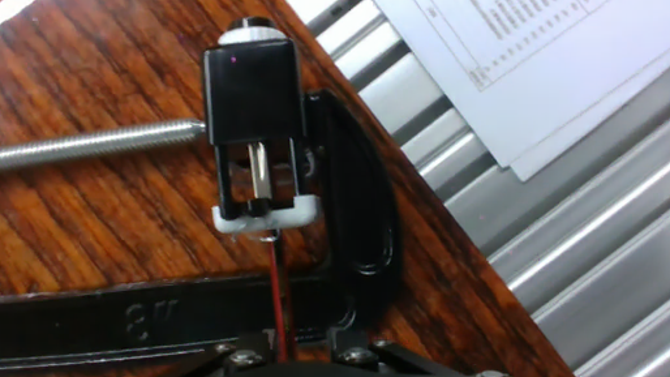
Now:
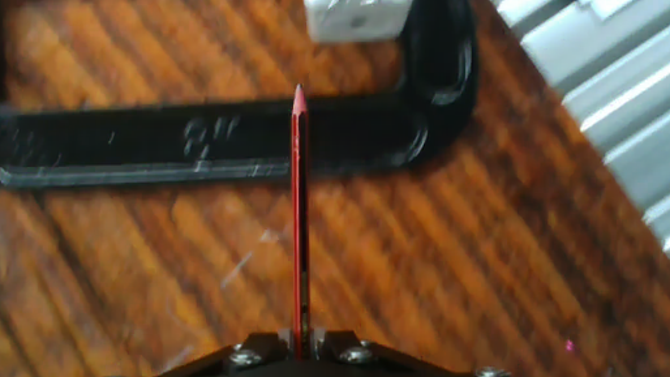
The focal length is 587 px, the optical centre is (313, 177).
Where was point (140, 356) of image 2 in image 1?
out of view
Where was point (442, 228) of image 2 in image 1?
out of view
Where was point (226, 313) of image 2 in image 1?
out of view
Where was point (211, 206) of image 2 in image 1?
out of view
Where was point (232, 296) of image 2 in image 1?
out of view
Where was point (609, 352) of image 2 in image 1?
out of view
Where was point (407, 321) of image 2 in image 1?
out of view
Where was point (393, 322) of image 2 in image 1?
out of view
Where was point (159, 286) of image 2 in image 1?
out of view
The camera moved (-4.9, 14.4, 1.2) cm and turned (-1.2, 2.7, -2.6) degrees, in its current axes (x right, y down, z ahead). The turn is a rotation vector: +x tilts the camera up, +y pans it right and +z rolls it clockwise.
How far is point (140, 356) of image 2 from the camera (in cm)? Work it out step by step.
Match in image 1: out of view, so can't triangulate
Estimated depth ≈ 32.1 cm
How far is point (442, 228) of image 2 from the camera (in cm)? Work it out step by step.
Match in image 1: out of view, so can't triangulate
Estimated depth ≈ 32.0 cm
